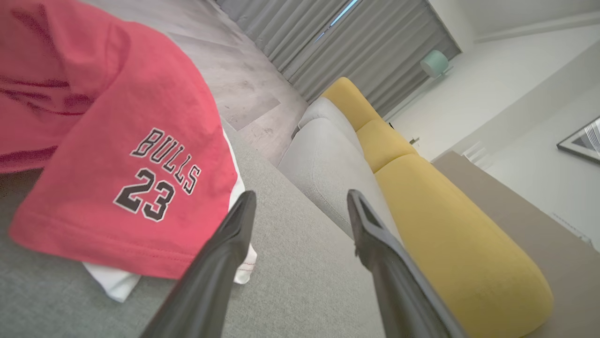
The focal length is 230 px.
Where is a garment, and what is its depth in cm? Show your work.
Pixel: (111, 121)
Edges: (119, 19), (119, 269)
Span in the image = 269 - 19 = 250 px
Actual span ≈ 15.3 cm
Distance from the camera = focal length × actual span / span in the image = 230 × 15.3 / 250 = 14.1 cm
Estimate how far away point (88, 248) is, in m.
0.128
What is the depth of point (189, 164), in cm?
19.3
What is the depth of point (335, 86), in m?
2.678
